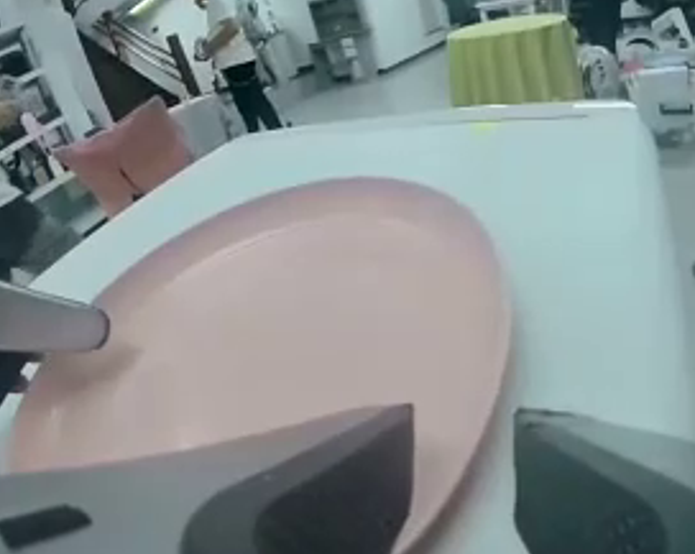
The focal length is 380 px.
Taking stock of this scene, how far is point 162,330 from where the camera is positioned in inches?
8.88

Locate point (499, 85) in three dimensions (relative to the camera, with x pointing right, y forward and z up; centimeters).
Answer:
(63.8, 145.9, 84.3)

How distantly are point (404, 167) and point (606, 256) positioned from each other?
203 millimetres

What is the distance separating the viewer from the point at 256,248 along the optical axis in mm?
220

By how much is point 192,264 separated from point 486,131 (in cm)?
27.7

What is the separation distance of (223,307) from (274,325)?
0.123ft

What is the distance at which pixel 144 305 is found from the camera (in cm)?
22.3

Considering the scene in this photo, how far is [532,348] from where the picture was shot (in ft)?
0.480

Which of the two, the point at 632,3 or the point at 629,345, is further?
the point at 632,3

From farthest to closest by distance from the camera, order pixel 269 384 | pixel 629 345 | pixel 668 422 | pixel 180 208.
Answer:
pixel 180 208 > pixel 269 384 > pixel 629 345 > pixel 668 422

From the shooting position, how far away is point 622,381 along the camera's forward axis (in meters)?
0.118

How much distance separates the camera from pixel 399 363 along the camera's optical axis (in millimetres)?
144

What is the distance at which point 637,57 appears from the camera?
180.9cm

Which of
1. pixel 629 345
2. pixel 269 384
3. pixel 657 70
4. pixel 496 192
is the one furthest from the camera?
pixel 657 70

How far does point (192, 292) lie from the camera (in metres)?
0.223

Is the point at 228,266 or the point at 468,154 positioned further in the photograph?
the point at 468,154

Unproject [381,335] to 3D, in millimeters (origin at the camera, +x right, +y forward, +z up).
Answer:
(13, 153, -23)

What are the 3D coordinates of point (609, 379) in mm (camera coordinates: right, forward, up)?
(94, 121, -42)

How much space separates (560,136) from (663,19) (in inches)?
101.05

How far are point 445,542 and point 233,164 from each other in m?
0.514

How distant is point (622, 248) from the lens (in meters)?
0.162

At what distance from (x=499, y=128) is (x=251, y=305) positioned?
0.894 feet

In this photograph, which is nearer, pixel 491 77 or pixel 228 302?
pixel 228 302
